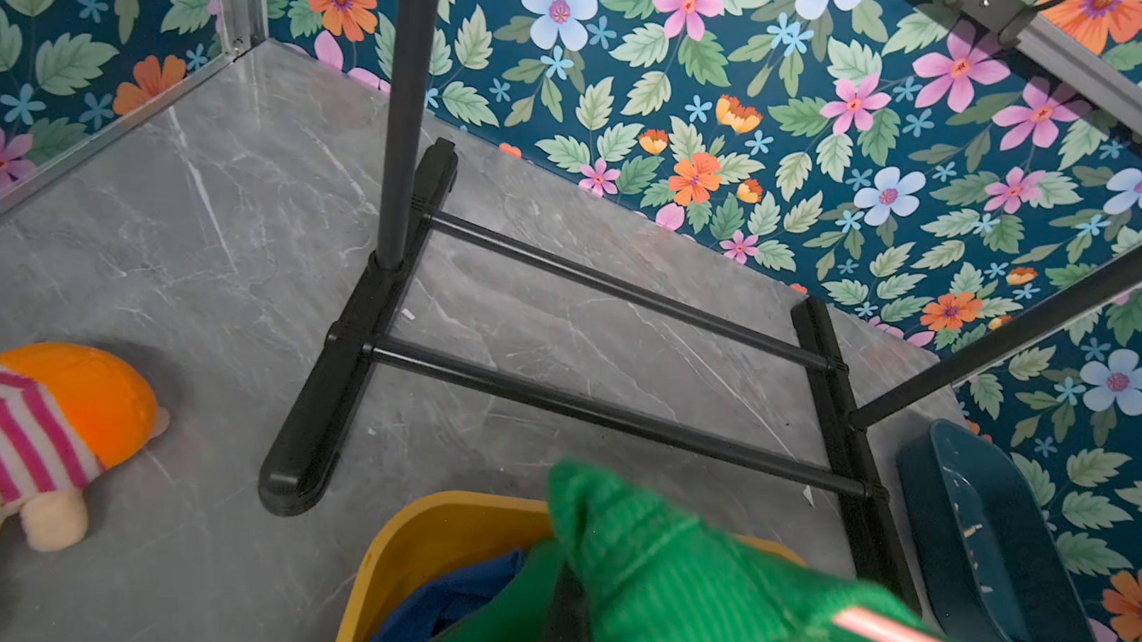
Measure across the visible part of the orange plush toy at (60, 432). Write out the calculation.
Physical size: about 10.9 cm
Endpoints: (60, 344), (60, 548)
Size in pixels = 548 - 344 = 204 px
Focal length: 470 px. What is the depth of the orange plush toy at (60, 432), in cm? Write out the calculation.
Distance from the camera = focal length * physical size / size in pixels = 470 * 10.9 / 204 = 25.1 cm
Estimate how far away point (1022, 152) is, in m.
0.602
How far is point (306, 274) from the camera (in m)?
0.428
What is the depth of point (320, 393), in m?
0.346
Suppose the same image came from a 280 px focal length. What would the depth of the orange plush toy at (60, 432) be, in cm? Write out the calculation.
Distance from the camera = focal length * physical size / size in pixels = 280 * 10.9 / 204 = 15.0 cm
